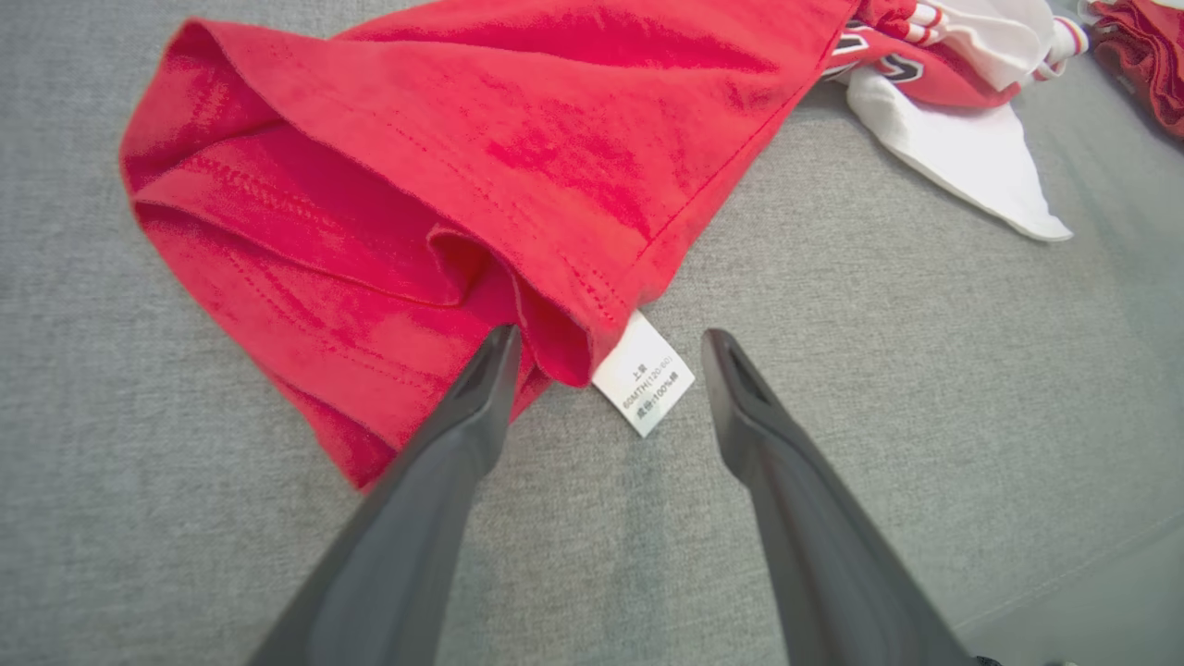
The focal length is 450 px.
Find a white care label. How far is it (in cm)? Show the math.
Position in the image: (642, 376)
Opposite edges: (610, 402), (671, 346)
Size in the image = √((671 - 610)² + (402 - 346)²) = 83 px
True size ≈ 2.5 cm
Distance from the camera = focal length · true size / size in the image = 450 · 2.5 / 83 = 13.6 cm
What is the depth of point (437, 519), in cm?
6.8
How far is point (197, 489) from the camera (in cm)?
9.9
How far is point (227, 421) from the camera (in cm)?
10.5
